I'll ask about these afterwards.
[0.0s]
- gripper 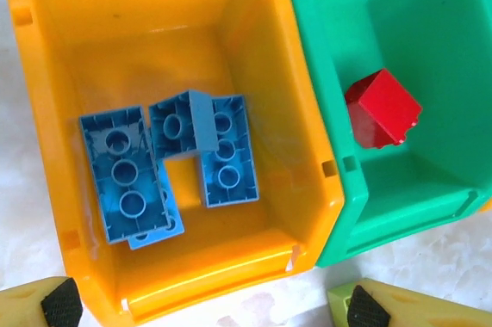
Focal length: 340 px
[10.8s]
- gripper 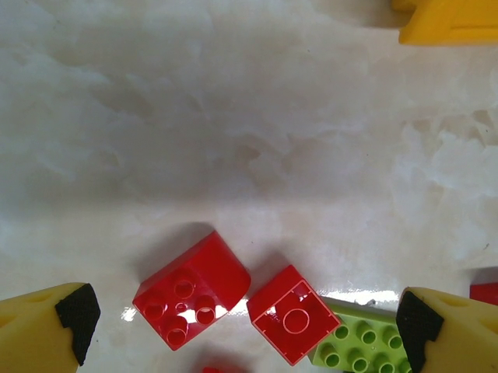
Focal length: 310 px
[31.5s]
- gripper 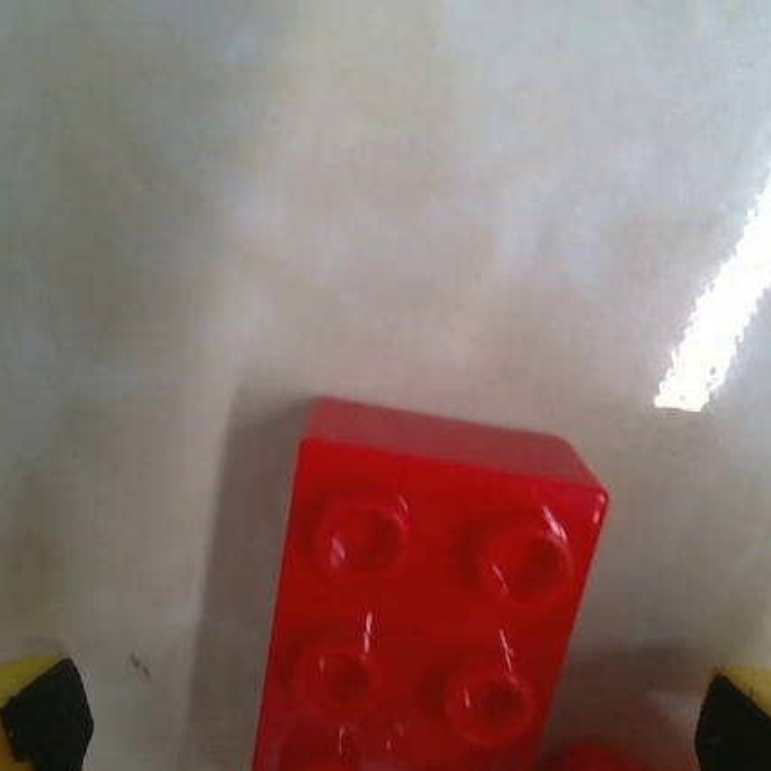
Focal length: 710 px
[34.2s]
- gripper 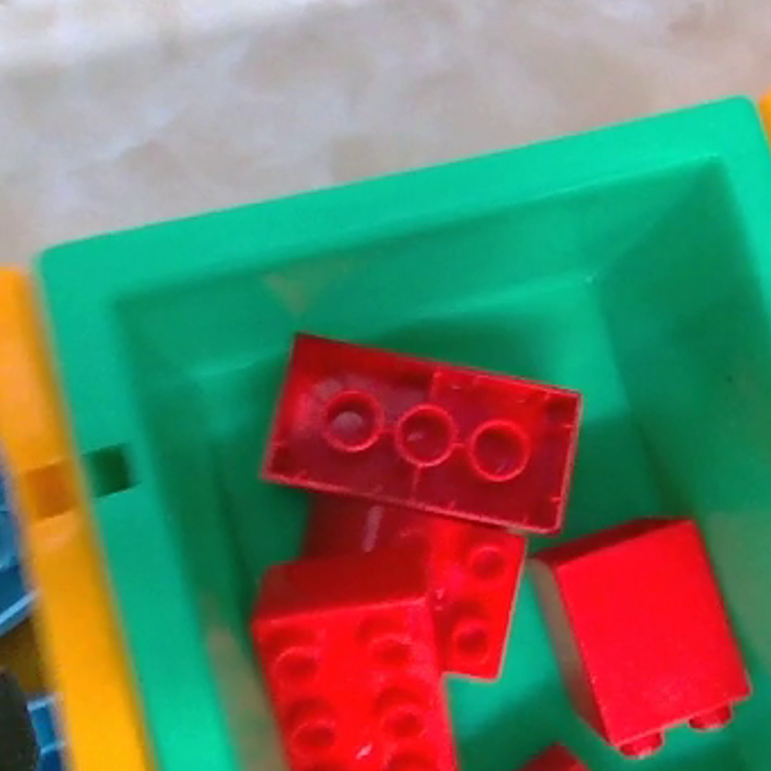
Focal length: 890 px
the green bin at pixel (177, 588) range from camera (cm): 12.9
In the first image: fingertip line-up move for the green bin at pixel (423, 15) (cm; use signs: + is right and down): 13.4, -6.8
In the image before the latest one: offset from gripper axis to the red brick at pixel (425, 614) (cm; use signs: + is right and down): 0.4, -2.0
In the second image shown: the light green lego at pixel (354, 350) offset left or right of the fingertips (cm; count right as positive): 5.8
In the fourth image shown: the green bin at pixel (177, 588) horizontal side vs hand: left
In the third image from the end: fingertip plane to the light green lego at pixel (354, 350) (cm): 4.0
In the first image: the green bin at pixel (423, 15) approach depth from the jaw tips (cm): 16.9
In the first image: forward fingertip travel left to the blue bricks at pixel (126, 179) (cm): 8.0
